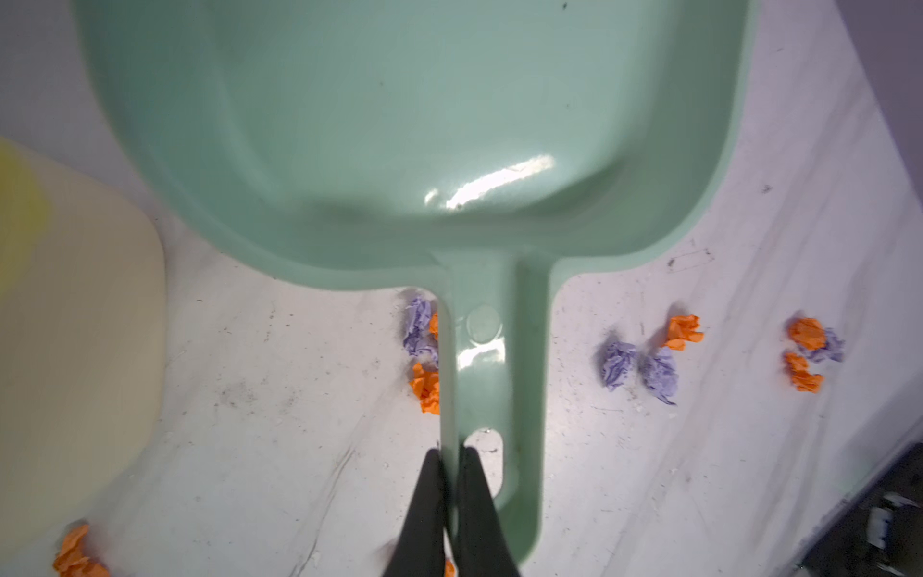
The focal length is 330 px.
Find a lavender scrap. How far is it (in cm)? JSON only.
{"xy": [620, 351], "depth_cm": 28.3}
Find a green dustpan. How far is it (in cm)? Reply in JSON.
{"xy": [479, 149], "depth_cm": 9.7}
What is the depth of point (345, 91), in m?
0.083
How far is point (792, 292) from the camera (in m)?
0.332
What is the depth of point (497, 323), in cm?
8.3
